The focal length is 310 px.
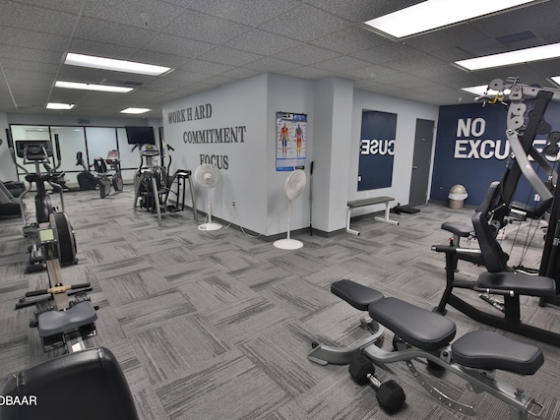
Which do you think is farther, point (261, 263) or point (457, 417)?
point (261, 263)

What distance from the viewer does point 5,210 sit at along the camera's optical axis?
19.3ft

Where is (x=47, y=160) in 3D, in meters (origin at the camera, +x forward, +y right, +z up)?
(4.40, -3.41, 0.72)

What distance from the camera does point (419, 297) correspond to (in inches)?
122

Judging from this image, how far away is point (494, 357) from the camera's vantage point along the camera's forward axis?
1.46 meters

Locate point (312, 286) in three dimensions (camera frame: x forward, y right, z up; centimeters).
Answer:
(328, 34, -82)

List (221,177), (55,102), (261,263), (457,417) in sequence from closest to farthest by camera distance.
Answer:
(457,417), (261,263), (221,177), (55,102)

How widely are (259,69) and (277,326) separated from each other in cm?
324

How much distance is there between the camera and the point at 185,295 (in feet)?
10.0

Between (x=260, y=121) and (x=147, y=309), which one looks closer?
(x=147, y=309)

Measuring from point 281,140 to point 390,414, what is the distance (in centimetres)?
362

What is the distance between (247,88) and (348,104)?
1592 millimetres

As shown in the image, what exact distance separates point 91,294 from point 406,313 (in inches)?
116

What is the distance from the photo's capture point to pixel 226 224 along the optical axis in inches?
220

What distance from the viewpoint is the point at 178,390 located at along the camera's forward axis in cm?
189

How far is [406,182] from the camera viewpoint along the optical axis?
7.18m

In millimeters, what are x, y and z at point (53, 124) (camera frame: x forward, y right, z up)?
(9508, -7173, 2713)

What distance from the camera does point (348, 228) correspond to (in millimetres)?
5329

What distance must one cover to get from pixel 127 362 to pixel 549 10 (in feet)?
13.2

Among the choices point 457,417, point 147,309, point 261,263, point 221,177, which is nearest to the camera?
point 457,417

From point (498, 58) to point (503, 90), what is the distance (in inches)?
62.6

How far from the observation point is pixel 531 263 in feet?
13.4
